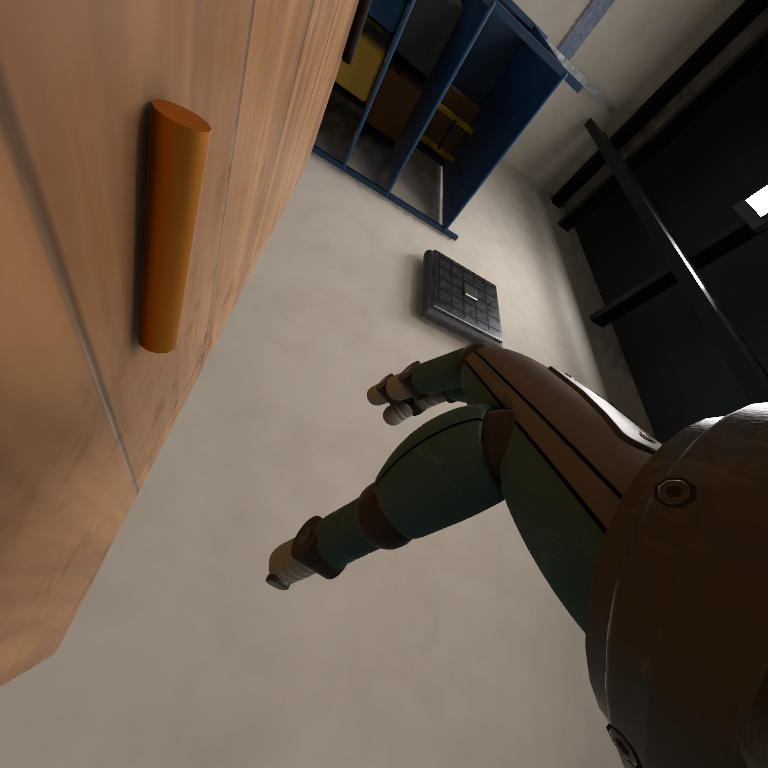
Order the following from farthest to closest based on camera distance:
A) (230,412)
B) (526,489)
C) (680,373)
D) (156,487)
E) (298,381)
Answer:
(680,373), (298,381), (230,412), (156,487), (526,489)

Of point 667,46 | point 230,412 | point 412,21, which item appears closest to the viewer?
point 230,412

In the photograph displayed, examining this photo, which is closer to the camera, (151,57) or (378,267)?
(151,57)

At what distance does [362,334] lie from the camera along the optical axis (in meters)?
2.505

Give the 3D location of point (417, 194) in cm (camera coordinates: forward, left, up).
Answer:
(400.9, -40.1, 227.1)

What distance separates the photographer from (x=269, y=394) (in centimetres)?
192.7

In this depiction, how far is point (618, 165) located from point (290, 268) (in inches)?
200.72

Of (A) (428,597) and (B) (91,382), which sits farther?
(A) (428,597)

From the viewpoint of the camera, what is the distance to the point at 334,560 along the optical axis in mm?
99

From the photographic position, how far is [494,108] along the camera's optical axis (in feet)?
12.175

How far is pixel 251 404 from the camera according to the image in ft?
6.064

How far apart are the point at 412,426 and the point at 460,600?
106.0 centimetres

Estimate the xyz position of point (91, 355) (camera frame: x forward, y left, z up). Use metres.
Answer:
(0.123, 0.108, 0.011)

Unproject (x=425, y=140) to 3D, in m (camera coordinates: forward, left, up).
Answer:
(4.196, -0.521, 3.054)

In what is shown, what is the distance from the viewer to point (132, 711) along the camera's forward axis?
1152mm

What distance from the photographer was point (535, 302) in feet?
13.890

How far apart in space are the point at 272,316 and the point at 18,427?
7.295ft

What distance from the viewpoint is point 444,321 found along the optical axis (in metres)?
2.871

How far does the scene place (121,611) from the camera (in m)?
1.248

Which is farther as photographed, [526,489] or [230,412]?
[230,412]

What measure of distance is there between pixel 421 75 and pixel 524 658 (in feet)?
18.605

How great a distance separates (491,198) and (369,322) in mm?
3942

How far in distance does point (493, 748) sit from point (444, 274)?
316.7 centimetres
